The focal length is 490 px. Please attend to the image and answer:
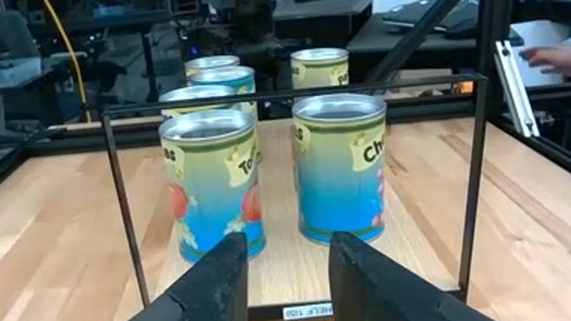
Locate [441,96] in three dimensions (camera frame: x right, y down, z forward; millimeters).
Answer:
(251, -103, 814)

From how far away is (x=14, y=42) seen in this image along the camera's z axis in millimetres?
1958

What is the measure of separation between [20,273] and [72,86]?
213.9cm

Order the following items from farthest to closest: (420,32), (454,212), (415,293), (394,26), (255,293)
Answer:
(394,26) → (420,32) → (454,212) → (255,293) → (415,293)

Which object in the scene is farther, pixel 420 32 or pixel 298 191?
pixel 420 32

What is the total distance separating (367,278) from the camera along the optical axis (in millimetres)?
82

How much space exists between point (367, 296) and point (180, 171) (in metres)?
0.260

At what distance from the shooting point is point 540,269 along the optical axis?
403mm

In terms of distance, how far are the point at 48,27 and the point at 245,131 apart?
108.86 inches

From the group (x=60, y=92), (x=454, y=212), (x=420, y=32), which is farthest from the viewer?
(x=60, y=92)

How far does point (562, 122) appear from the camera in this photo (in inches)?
30.63

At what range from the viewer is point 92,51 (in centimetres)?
293.6

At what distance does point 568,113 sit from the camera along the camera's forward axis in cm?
77.3

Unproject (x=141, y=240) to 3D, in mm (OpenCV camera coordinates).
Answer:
(-145, 81, 475)

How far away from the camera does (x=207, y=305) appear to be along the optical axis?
0.226 feet

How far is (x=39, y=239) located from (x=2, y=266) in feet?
0.166

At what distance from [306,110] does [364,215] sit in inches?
3.48

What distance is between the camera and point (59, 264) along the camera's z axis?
443 millimetres

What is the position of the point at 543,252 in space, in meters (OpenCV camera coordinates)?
(0.214, 0.077, 0.423)

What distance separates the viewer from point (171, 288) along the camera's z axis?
0.074 meters

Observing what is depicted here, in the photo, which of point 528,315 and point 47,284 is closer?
point 528,315

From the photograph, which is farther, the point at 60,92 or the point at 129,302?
the point at 60,92

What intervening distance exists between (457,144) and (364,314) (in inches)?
24.83
